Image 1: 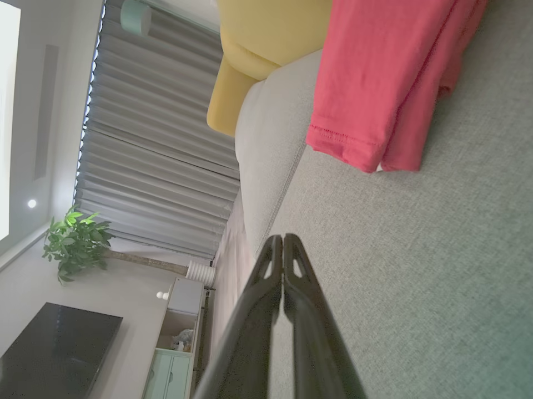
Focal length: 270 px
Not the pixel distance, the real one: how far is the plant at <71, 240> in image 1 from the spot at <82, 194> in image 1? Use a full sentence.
A straight line from the plant at <71, 240> in image 1 to the spot at <82, 194> in image 1 would be 1.08 meters long.
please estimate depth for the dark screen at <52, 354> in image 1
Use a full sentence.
From where the picture was taken, the dark screen at <52, 354> in image 1 is about 2.14 meters away.
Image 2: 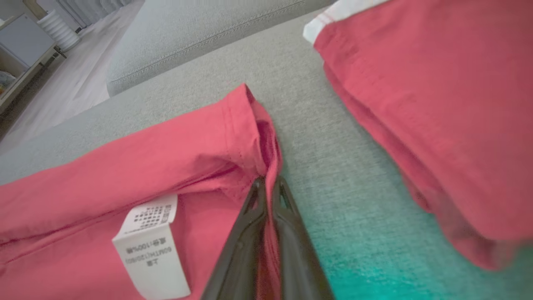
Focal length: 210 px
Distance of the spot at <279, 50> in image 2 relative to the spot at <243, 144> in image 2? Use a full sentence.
Between the spot at <243, 144> in image 2 and the spot at <279, 50> in image 2, the distance is 0.13 meters.
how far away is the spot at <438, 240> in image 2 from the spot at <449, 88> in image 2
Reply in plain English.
Straight-line distance, the spot at <449, 88> in image 2 to the spot at <438, 240> in image 2: 0.06 meters.
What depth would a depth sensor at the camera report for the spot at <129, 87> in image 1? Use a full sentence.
Along the camera's viewing axis, the spot at <129, 87> in image 1 is 3.35 meters out.
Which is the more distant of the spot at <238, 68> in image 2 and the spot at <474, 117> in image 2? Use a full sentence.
Of the two, the spot at <238, 68> in image 2 and the spot at <474, 117> in image 2, the farther is the spot at <238, 68> in image 2.
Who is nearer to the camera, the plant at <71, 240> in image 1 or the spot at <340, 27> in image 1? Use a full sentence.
Checking the plant at <71, 240> in image 1 against the spot at <340, 27> in image 1, the one with less depth is the spot at <340, 27> in image 1.
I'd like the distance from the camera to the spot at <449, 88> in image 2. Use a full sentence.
The estimated depth of the spot at <449, 88> in image 2 from the camera is 0.08 meters.
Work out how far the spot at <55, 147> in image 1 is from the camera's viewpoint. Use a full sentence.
As far as I can tell, the spot at <55, 147> in image 1 is 3.46 meters from the camera.
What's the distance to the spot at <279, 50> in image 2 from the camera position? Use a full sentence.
The z-distance from the camera to the spot at <279, 50> in image 2 is 0.19 meters.
